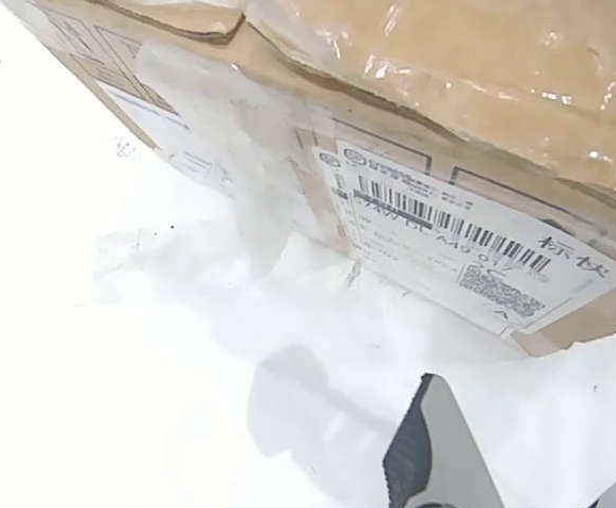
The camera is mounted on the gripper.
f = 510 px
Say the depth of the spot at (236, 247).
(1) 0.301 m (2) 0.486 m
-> (1)
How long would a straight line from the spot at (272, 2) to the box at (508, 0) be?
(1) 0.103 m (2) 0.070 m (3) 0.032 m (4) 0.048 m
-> (4)
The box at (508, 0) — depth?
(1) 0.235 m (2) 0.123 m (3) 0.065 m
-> (2)
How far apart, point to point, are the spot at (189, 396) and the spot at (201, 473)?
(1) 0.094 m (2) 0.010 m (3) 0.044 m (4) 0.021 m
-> (3)
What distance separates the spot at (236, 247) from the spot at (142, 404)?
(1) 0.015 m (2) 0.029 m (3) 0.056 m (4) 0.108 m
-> (4)
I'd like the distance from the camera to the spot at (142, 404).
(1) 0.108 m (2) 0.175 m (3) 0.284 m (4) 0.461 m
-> (3)
